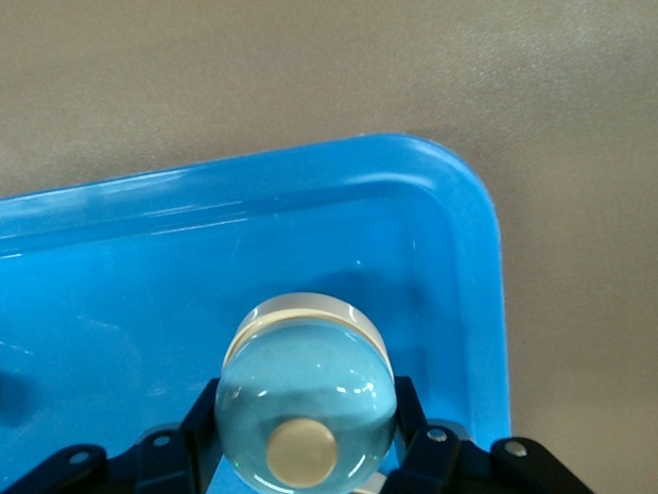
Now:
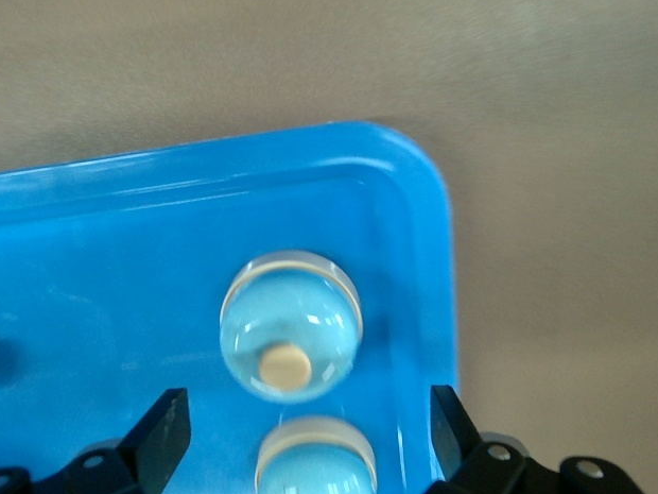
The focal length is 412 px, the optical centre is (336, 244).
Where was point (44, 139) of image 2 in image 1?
[60, 163]
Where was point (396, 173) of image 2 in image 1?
[437, 191]
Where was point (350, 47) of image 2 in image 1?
[382, 55]
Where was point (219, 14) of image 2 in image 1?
[240, 26]
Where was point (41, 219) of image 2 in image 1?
[56, 246]
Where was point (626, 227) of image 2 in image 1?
out of view
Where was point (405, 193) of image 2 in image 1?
[448, 213]
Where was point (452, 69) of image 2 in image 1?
[495, 76]
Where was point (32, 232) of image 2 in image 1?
[47, 259]
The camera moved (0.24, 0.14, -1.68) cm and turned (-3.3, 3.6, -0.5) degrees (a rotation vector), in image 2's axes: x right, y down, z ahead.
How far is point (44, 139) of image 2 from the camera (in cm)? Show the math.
Same point in image 1: (60, 163)
Lens distortion: small
Corrected for the turn = (60, 163) rotated by (3.3, -3.6, 0.5) degrees = (17, 131)
Parallax in x = 17 − 44 = -27 px
Pixels from centre = 17 − 336 = -319 px
Depth = (focal length × move right − pixels from centre × move ahead) ÷ parallax = (412 × 0.24 − (-319) × (-1.68)) ÷ (-27) = (98.88 − 535.92) ÷ (-27) = -437.04 ÷ (-27) = 16.2 cm
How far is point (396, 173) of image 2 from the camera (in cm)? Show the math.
Same point in image 1: (437, 191)
Lens distortion: small
Corrected for the turn = (437, 191) rotated by (3.3, -3.6, 0.5) degrees = (411, 168)
Parallax in x = 411 − 396 = 15 px
Pixels from centre = 411 − 336 = 75 px
Depth = (focal length × move right − pixels from centre × move ahead) ÷ parallax = (412 × 0.24 − 75 × (-1.68)) ÷ 15 = (98.88 − (-126)) ÷ 15 = 224.88 ÷ 15 = 15.0 cm
